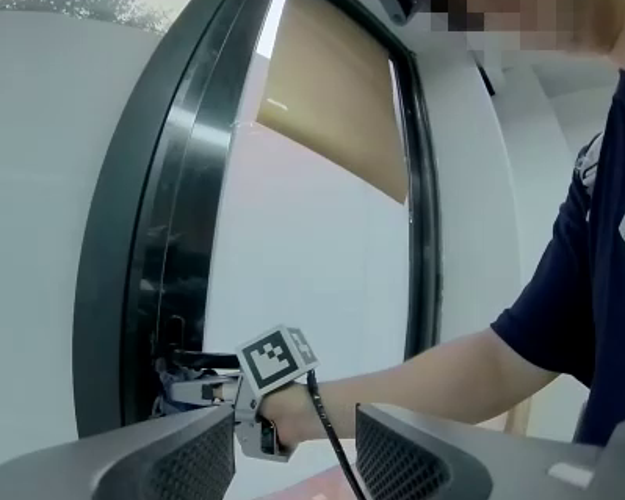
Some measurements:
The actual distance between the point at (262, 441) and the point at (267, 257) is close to 32.0 cm.
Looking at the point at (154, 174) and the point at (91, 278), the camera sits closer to the point at (91, 278).
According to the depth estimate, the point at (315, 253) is 53.6 cm from the camera.
